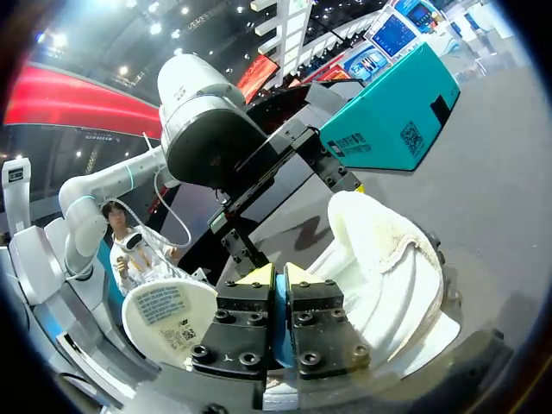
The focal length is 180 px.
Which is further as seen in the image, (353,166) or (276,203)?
(276,203)

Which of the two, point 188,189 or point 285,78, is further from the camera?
point 285,78

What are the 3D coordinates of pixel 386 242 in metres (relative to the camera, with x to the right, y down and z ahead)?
(0.041, 0.017, 0.060)

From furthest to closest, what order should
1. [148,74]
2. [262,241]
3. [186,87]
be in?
1. [148,74]
2. [262,241]
3. [186,87]

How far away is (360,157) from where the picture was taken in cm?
37.4

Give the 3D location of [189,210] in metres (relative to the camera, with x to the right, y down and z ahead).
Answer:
(-1.420, 0.180, 2.617)

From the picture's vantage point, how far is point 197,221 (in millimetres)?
2619

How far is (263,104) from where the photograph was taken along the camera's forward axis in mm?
2327

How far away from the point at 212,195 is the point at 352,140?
2.498m

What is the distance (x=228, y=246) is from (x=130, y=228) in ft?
4.505

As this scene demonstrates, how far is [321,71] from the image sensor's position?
18.929 ft

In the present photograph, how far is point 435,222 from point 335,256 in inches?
5.18

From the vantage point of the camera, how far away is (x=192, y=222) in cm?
262.5

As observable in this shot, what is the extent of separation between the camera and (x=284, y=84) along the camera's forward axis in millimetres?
5994

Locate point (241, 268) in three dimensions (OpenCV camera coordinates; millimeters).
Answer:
(-35, 62, 151)

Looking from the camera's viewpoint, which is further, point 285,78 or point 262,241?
point 285,78

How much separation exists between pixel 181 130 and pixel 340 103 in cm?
67.6

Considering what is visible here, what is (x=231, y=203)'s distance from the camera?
17.1 centimetres

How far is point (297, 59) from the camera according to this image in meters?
5.629

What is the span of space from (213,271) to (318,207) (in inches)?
98.43

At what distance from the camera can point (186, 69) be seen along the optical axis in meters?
0.181

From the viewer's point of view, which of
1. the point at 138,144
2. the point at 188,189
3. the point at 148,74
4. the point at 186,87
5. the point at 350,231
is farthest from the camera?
the point at 138,144
